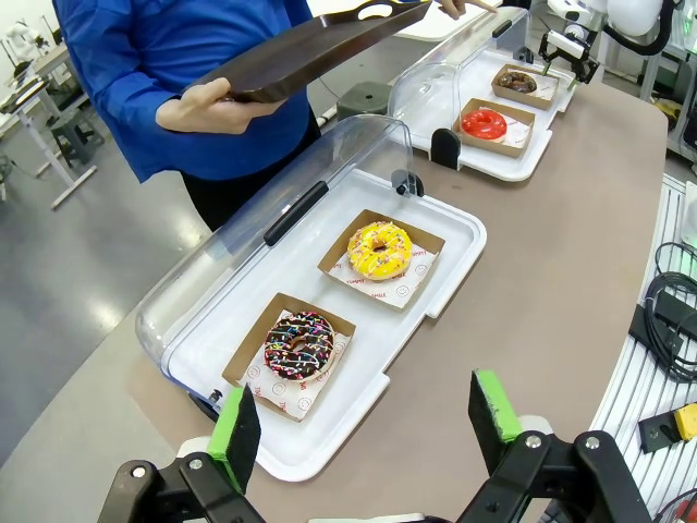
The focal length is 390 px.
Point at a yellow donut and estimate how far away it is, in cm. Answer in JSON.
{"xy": [378, 247], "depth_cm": 57.6}
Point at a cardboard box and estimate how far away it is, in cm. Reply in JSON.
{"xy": [422, 239], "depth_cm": 57.7}
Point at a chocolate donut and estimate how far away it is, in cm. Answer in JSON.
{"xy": [298, 348], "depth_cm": 49.2}
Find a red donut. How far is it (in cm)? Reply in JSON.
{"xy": [485, 124], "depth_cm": 68.3}
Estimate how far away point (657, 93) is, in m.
1.816
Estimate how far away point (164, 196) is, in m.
2.238
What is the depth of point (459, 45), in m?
0.627
